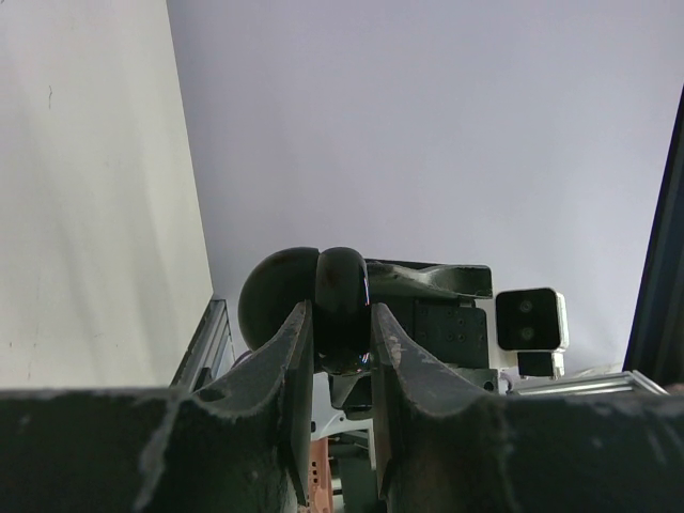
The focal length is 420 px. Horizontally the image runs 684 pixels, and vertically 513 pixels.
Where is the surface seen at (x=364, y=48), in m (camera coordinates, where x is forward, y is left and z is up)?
(0.690, -0.027, 0.345)

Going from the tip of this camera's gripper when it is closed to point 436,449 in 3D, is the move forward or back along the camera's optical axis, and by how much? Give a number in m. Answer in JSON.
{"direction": "back", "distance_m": 0.098}

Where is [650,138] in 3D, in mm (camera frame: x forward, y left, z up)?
(792, -580, 225)

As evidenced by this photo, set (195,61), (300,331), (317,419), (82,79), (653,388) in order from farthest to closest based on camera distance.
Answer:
(653,388), (195,61), (317,419), (82,79), (300,331)

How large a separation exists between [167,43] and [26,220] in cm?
42.8

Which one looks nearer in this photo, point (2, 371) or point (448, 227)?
point (2, 371)

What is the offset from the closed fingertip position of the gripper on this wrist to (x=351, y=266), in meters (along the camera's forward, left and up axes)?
(-0.006, -0.003, 0.015)

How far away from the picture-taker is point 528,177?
0.791 meters

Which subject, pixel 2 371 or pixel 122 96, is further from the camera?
pixel 122 96

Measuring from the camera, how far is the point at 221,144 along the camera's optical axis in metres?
0.714

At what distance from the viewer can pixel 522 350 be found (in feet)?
0.908

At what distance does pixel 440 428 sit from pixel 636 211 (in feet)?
3.230

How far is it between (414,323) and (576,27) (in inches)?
28.51

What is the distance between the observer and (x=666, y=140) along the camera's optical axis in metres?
0.798

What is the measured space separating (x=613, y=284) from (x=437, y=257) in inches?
16.01

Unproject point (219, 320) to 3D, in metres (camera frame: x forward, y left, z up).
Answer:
(0.739, 0.229, -0.114)

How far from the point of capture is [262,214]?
761mm

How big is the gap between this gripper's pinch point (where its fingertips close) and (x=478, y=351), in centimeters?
14.7

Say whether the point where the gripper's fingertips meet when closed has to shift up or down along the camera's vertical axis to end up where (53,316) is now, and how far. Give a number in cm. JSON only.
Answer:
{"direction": "down", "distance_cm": 2.1}

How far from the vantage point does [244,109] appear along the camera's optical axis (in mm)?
701

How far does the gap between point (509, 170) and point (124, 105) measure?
645 millimetres

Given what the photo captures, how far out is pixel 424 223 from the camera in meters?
0.798

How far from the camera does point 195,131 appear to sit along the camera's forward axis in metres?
0.701

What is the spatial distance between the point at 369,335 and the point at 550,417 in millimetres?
111

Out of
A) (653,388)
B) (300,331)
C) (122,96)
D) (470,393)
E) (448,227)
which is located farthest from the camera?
(653,388)

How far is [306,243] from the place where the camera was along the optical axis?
78.7 centimetres
